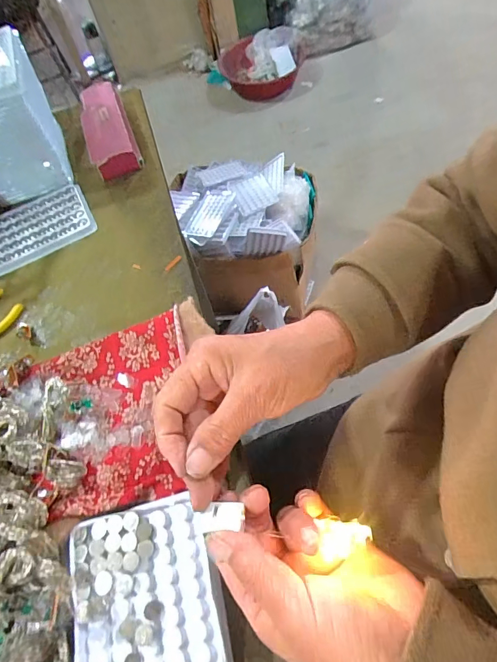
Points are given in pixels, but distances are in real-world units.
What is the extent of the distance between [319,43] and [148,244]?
173.5 centimetres

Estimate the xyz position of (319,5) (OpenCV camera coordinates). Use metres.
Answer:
(0.280, -1.296, 1.622)

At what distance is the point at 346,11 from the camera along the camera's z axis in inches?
65.06

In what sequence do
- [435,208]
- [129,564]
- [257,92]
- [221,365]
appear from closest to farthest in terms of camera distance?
1. [221,365]
2. [129,564]
3. [435,208]
4. [257,92]

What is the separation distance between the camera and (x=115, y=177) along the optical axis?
0.507 meters

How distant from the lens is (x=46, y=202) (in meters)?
0.494

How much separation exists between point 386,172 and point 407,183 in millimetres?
110

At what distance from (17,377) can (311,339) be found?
27.1 centimetres

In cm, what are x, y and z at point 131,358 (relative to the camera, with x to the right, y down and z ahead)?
(-10.6, 2.5, 36.8)

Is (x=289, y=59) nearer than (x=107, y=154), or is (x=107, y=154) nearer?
(x=107, y=154)

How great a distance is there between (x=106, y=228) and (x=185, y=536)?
347 mm

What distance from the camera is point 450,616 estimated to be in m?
0.193

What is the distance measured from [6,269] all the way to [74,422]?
8.78 inches

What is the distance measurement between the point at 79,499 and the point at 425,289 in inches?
11.47

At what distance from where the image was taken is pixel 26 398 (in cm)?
35.9

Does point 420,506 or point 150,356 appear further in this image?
point 150,356

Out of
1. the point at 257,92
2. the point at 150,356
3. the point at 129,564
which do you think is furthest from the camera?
the point at 257,92

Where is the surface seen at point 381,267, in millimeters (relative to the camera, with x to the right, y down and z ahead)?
(91, -44, 280)

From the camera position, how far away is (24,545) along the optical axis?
0.879 ft

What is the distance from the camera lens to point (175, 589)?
0.870 ft

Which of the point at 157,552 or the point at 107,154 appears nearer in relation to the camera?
the point at 157,552

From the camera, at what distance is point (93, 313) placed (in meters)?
0.417

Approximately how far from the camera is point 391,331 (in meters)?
0.283
